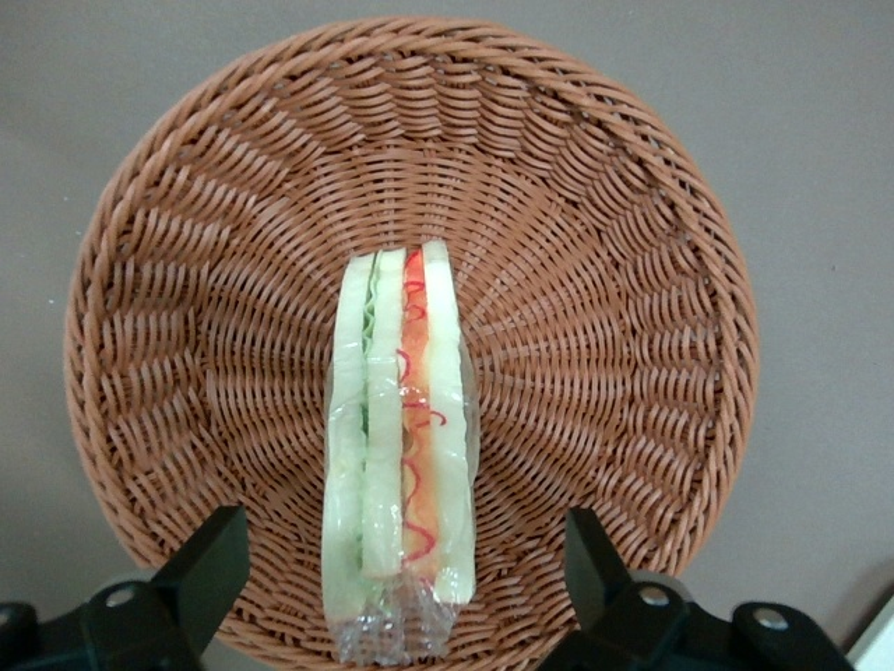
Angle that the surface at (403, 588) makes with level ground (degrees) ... 20
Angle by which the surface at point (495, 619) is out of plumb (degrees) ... 31
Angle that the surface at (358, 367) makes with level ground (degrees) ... 43
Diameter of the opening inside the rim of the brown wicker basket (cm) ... 26.5
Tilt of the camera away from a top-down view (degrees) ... 7
